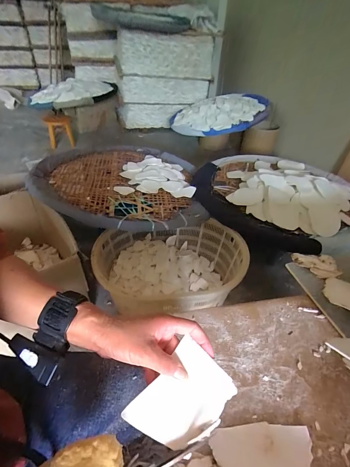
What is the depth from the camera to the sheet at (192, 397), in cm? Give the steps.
Edges: (215, 361), (151, 438)
Physical size across the line of sight ≈ 11.1 cm
Apparent size = √((215 − 151)² + (438 − 361)²) = 100 px
Focal length ≈ 250 px
Distance from the camera = focal length × physical size ÷ apparent size = 250 × 11.1 ÷ 100 = 27.8 cm
